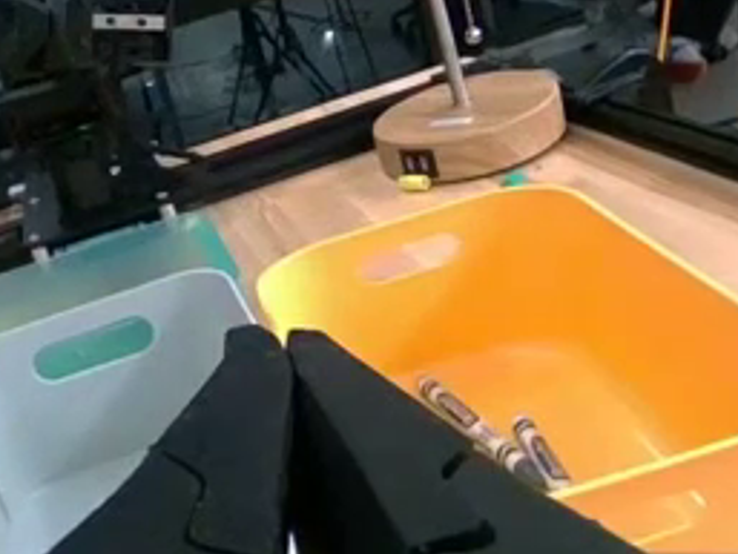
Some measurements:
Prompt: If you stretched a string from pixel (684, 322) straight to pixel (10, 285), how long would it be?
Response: 366 millimetres.

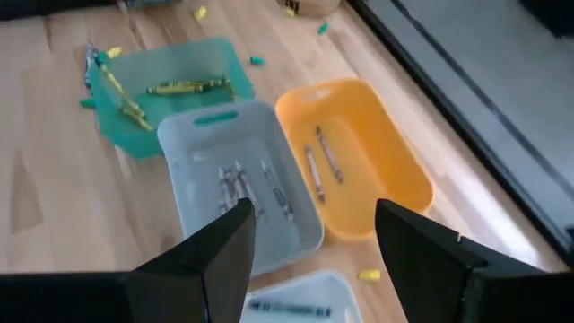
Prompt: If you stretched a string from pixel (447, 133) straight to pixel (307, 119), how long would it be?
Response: 244 millimetres.

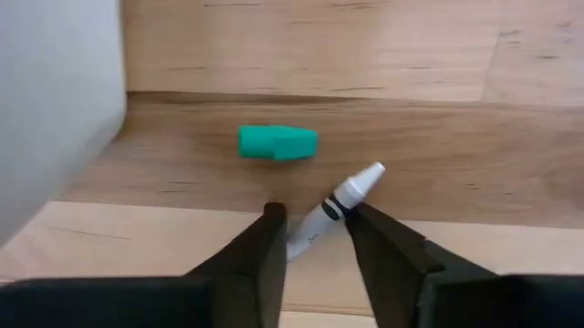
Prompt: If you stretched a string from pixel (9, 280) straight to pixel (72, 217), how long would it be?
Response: 49 millimetres.

